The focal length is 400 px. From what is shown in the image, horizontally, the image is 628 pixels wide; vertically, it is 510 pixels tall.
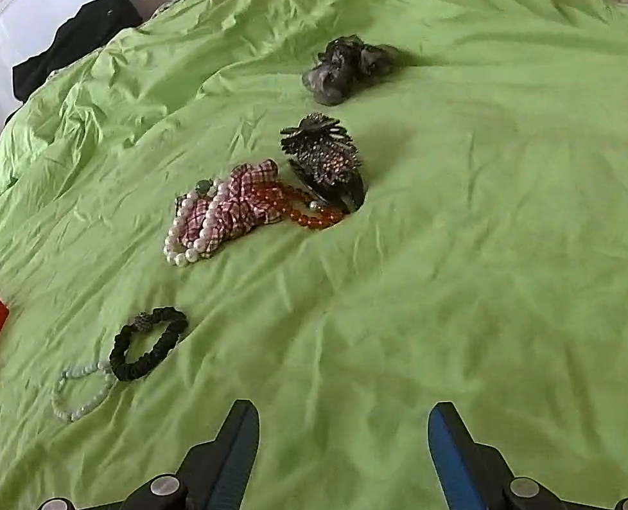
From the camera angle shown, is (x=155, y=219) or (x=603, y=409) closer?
(x=603, y=409)

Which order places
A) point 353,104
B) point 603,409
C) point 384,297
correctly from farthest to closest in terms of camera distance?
point 353,104, point 384,297, point 603,409

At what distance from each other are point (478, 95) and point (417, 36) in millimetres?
145

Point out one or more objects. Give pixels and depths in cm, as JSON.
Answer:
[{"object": "dark hair clip", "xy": [327, 160], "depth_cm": 27.2}, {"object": "green bedsheet", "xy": [542, 250], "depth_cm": 17.8}, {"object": "black scrunchie", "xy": [149, 343], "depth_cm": 23.8}, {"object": "black garment", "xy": [77, 38], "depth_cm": 61.3}, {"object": "grey scrunchie", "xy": [350, 67], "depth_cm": 37.5}]

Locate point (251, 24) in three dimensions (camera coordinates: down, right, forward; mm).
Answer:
(-323, -91, 478)

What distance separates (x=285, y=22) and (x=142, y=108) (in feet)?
0.81

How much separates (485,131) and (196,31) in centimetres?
43.7

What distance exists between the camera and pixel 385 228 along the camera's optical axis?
9.15 inches

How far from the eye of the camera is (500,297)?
170mm

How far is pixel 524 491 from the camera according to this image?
0.200ft

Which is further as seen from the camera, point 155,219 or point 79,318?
point 155,219

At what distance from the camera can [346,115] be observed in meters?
0.37

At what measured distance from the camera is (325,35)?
0.46m

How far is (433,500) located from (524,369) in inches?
2.61

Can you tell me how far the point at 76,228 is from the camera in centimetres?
42.3

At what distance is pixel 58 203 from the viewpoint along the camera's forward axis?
1.707 feet

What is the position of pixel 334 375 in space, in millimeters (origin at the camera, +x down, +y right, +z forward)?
(55, 9, 174)

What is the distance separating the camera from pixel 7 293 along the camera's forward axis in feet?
1.30
